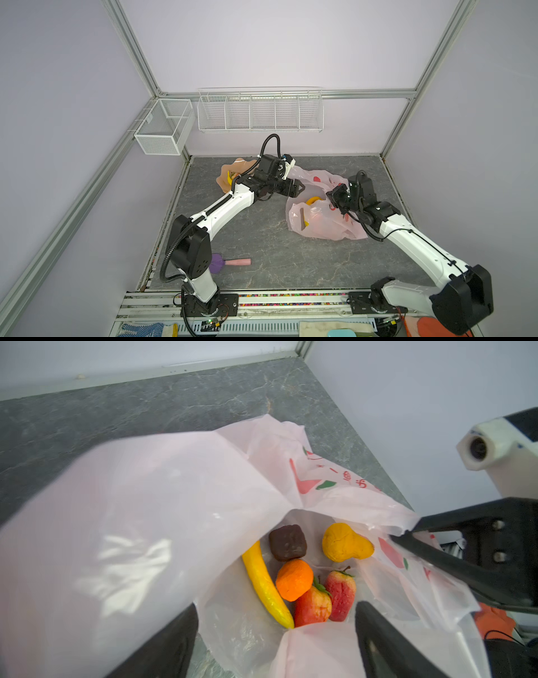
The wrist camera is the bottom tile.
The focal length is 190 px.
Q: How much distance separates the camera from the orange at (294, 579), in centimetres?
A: 27.3cm.
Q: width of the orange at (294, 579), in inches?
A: 2.3in.
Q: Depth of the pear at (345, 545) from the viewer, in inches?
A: 12.7in.
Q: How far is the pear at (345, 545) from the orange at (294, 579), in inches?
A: 4.4in.
